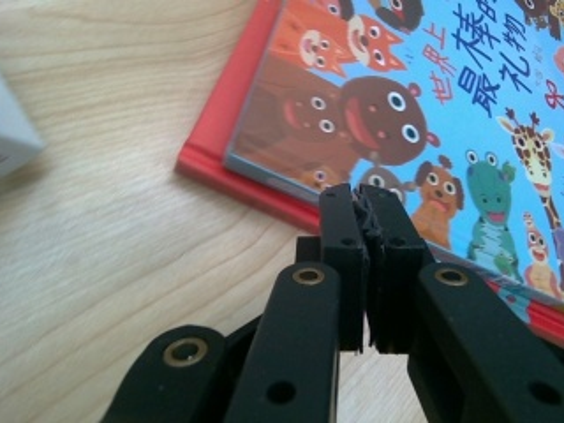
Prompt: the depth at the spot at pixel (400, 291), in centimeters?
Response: 7.8 centimeters.

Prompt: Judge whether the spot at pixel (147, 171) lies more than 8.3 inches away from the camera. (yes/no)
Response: No.

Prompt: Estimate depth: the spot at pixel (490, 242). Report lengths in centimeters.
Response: 16.4 centimeters.

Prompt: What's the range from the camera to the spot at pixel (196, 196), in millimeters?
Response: 143 millimeters.

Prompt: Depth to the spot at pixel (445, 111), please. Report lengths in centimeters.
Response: 17.9 centimeters.

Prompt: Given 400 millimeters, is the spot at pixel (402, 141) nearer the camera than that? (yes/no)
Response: Yes.

